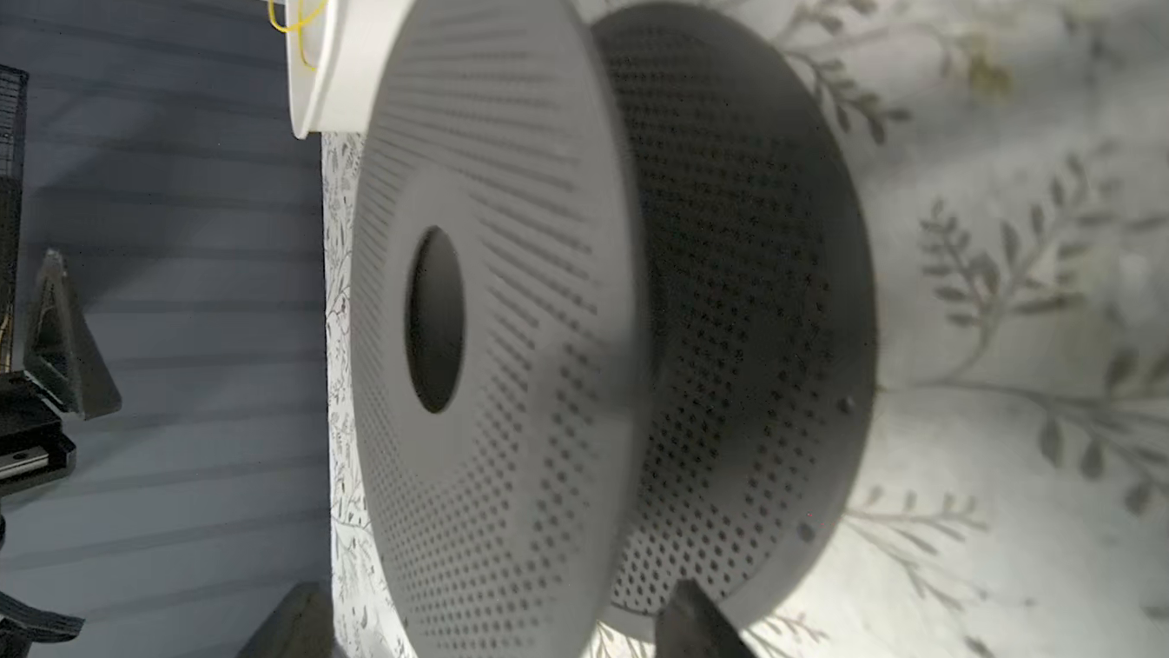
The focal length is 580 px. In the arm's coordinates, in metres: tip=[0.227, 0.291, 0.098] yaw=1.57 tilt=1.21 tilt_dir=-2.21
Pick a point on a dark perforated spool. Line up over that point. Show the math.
Dark perforated spool: pixel (488, 334)
Where the gripper would land: (596, 591)
Offset right in the image ≈ -0.041 m
Offset up in the image ≈ 0.044 m
Image right, in the arm's axes = (cos(yaw), sin(yaw)) = (cos(1.57), sin(1.57)) = (0.001, 1.000)
Image up, in the arm's axes = (-sin(yaw), cos(yaw)) = (-1.000, 0.001)
Move = offset right × image right + offset up × image up = -0.041 × (0.001, 1.000) + 0.044 × (-1.000, 0.001) = (-0.044, -0.041) m
Goal = tip + move = (0.227, 0.291) + (-0.044, -0.041) = (0.183, 0.250) m
Length of the move = √((-0.044)² + (-0.041)²) = 0.060 m
Lined up before the move (within 0.02 m)? 0.060 ≥ 0.02, so no
